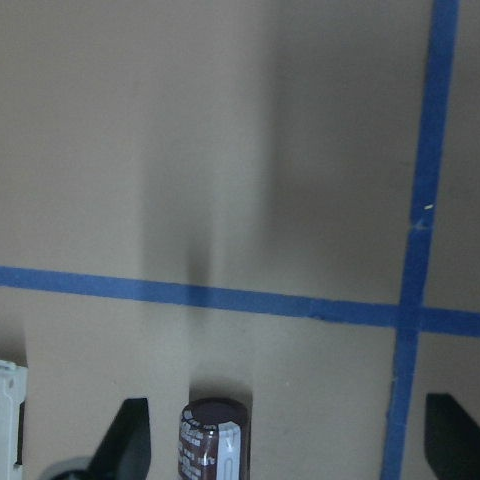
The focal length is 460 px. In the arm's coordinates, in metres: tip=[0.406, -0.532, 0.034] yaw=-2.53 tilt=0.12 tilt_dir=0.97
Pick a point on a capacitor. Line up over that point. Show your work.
Capacitor: pixel (215, 424)
Going straight down, the gripper lands at: (287, 356)
Offset right in the image: about -0.029 m
Offset up in the image: about -0.020 m
Image right, in the arm's axes = (cos(yaw), sin(yaw)) = (cos(-2.53), sin(-2.53)) = (-0.819, -0.574)
Image up, in the arm's axes = (-sin(yaw), cos(yaw)) = (0.574, -0.819)
Move = offset right * image right + offset up * image up = -0.029 * (-0.819, -0.574) + (-0.020) * (0.574, -0.819) = (0.012, 0.033) m
Target = tip + move = (0.406, -0.532) + (0.012, 0.033) = (0.418, -0.499) m
Length of the move = sqrt(0.012^2 + 0.033^2) = 0.035 m
Lined up to begin with (within 0.02 m)? 0.035 >= 0.02, so no
